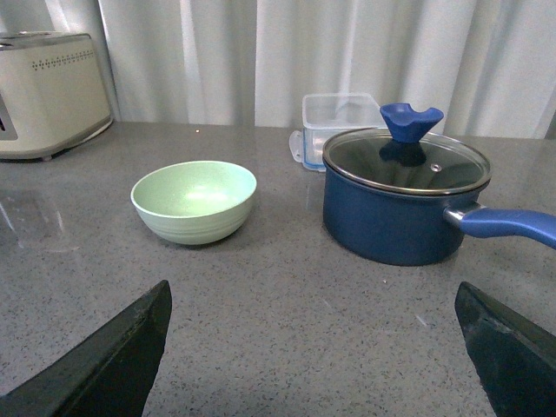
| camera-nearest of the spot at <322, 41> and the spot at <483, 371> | The spot at <483, 371> |
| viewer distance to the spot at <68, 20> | 27 in |
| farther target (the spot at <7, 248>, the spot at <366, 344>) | The spot at <7, 248> |
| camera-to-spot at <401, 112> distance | 14 in |
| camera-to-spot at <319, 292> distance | 12 in |
